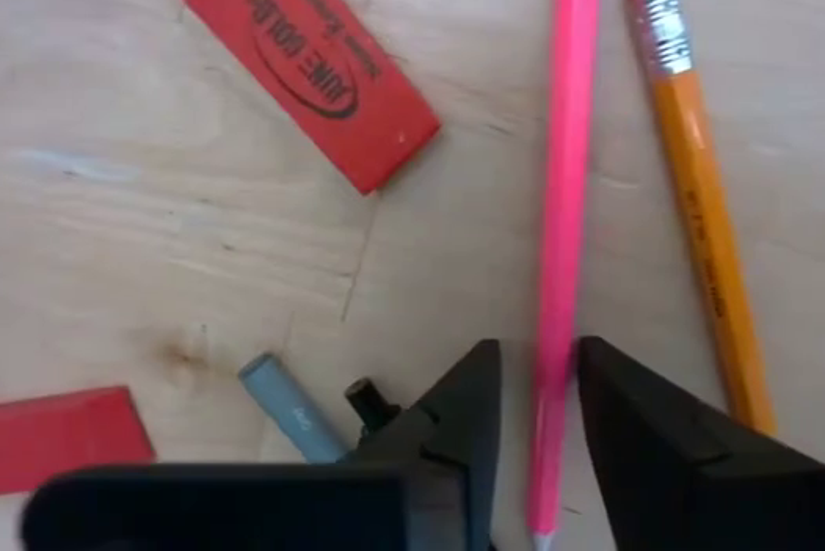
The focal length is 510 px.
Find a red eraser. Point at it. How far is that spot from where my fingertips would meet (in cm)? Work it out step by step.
Where the fingertips would meet: pixel (537, 357), depth ≈ 10.9 cm
Red eraser: pixel (311, 80), depth ≈ 8.6 cm
Forward = object depth − fingertip depth = 8.6 − 10.9 = -2.3 cm
Right of the fingertips ≈ -4.0 cm
Down from the fingertips ≈ -5.1 cm
Total distance = √(forward² + right² + down²) = √((-2.3)² + (-4.0)² + (-5.1)²) = 6.9 cm
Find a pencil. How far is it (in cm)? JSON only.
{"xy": [698, 222], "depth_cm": 9.1}
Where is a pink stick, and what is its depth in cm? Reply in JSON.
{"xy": [560, 255], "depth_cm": 9.4}
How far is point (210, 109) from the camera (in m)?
0.09
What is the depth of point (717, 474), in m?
0.05
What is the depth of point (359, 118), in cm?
8.7
